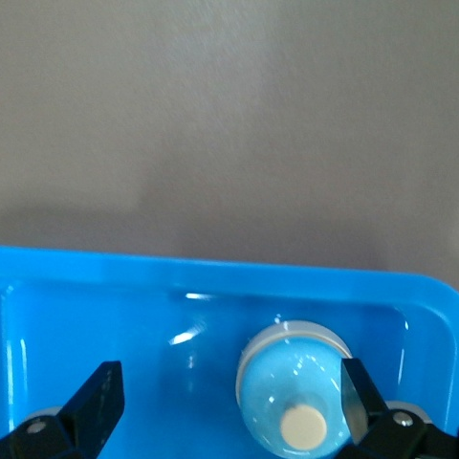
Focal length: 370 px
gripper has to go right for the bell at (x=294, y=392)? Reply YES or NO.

YES

